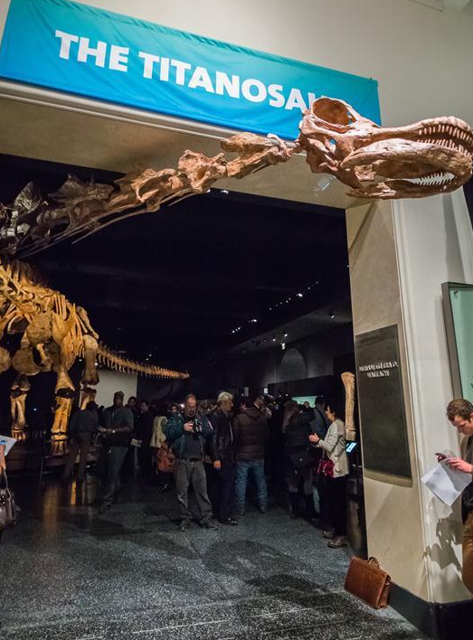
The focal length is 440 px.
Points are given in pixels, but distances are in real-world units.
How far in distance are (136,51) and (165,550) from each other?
4989 millimetres

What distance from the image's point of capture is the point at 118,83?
337 centimetres

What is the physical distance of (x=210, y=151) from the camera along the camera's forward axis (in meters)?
3.83

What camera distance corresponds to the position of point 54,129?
3.53 metres

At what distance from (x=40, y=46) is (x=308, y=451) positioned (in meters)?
6.05

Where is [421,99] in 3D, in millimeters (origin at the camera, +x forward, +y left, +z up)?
(4228, -1837, 2184)

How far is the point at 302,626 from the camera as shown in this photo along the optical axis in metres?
3.37

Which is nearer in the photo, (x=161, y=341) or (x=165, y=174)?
(x=165, y=174)

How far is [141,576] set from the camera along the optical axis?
14.2 ft

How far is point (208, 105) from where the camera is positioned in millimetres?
3574

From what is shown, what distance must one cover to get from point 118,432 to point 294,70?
5.62 m

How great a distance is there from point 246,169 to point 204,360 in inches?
799

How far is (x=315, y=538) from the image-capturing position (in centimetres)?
568

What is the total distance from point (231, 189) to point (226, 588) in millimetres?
3626

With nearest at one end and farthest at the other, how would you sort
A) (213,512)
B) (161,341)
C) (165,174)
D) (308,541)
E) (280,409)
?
(165,174), (308,541), (213,512), (280,409), (161,341)

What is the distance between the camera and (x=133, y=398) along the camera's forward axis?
38.7 ft

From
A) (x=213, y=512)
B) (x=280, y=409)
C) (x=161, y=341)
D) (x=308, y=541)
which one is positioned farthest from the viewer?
(x=161, y=341)

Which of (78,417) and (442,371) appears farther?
(78,417)

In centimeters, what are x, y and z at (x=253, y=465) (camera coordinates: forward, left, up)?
(693, -26, -219)

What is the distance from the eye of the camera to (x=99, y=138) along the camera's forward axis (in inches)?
144

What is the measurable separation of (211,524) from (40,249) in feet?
13.6

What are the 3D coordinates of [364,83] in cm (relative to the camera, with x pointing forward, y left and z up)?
(400, -120, 222)
